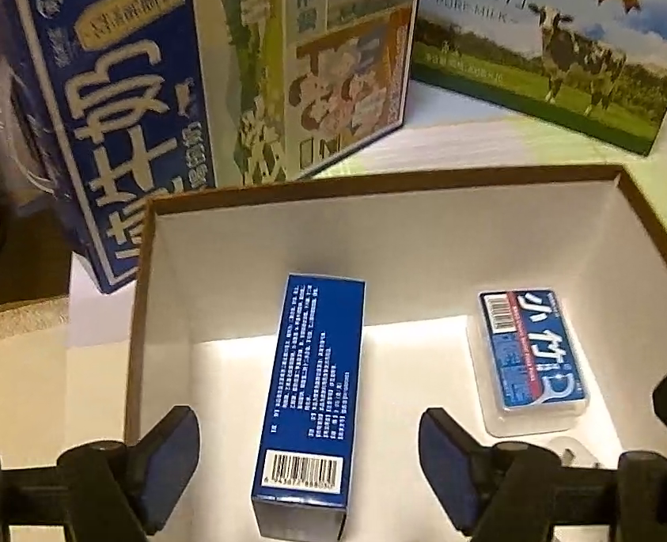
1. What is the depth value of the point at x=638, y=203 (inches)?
About 10.7 inches.
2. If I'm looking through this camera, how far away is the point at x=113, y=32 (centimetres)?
About 25.1 centimetres.
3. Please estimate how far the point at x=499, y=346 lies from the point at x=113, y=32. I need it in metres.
About 0.254 metres.
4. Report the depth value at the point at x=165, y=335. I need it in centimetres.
About 26.0 centimetres.
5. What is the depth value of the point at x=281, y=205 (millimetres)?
About 268 millimetres.
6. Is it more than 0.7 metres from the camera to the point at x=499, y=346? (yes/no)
No.
